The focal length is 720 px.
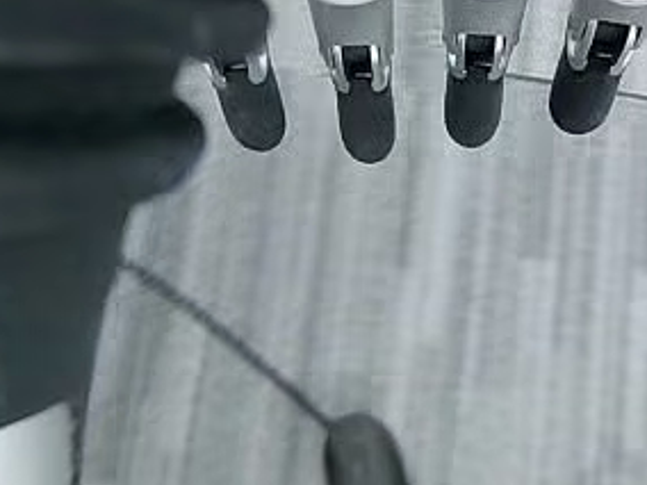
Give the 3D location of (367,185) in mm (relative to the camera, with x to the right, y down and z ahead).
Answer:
(40, -51, 654)

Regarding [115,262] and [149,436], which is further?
[149,436]

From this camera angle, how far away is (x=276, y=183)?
2.140 feet

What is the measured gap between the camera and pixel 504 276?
63.7 cm

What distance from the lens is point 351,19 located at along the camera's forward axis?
0.492 ft

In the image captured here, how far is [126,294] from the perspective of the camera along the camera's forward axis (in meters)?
0.623

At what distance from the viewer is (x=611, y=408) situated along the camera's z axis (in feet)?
2.006

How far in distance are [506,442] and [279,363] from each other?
20.7 cm

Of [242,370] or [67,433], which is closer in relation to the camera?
[67,433]

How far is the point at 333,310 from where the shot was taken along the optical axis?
62.5 centimetres

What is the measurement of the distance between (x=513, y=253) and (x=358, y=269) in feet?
0.460

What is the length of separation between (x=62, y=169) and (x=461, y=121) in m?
0.151

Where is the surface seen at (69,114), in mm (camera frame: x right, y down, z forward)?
(-18, -9, 51)

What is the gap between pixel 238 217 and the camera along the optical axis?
0.643 meters

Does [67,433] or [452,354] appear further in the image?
[452,354]

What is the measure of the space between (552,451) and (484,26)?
53.1 centimetres

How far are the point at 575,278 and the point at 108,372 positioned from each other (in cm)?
41.6

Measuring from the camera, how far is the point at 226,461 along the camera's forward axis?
1.937 ft

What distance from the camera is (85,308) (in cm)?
6.2

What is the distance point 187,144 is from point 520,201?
62.1 centimetres

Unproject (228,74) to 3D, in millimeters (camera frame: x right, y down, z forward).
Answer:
(-21, -37, 165)
